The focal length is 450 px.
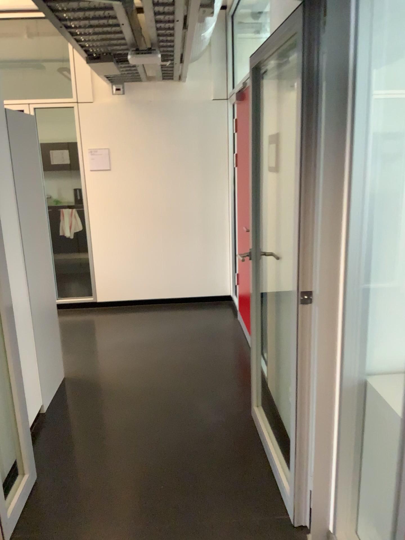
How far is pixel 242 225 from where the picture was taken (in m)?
3.99

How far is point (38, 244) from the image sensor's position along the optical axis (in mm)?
2867

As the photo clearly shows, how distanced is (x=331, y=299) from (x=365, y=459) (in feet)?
1.98

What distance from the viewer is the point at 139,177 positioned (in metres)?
4.71

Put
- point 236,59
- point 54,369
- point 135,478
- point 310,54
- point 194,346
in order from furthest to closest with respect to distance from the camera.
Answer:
point 236,59 > point 194,346 > point 54,369 > point 135,478 > point 310,54

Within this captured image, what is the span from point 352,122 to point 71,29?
6.00ft

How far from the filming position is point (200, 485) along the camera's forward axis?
88.5 inches

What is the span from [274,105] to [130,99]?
2595 mm

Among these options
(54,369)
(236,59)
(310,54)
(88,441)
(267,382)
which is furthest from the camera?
(236,59)

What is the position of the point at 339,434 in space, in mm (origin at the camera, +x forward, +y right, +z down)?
(1753, 537, 663)

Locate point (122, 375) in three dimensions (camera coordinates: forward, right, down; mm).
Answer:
(3393, -597, 839)

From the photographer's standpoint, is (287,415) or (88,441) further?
(88,441)

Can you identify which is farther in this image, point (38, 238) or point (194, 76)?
point (194, 76)

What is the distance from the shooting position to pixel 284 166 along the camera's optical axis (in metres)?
2.35

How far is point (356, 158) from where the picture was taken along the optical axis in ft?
4.86

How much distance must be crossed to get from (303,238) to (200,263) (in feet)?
10.8

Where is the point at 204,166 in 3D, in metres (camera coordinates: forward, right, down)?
(4.75, 0.03, -1.03)

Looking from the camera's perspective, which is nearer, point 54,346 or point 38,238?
point 38,238

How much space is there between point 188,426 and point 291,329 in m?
0.90

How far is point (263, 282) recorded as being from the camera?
2.72 m

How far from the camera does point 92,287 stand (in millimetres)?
4973

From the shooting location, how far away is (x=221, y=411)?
2879mm

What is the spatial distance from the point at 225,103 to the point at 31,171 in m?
2.56
